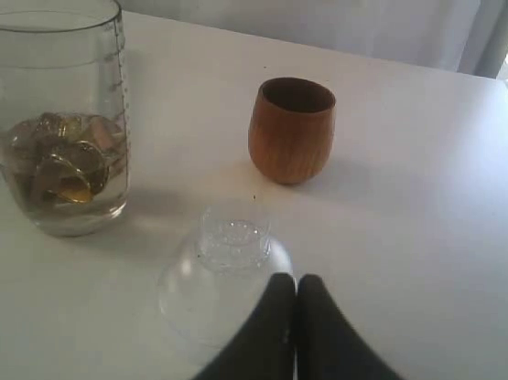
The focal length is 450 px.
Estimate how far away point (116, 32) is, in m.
0.26
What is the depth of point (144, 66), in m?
0.58
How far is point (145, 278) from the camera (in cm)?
31.3
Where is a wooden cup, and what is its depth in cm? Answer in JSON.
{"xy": [294, 114], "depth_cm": 36.2}
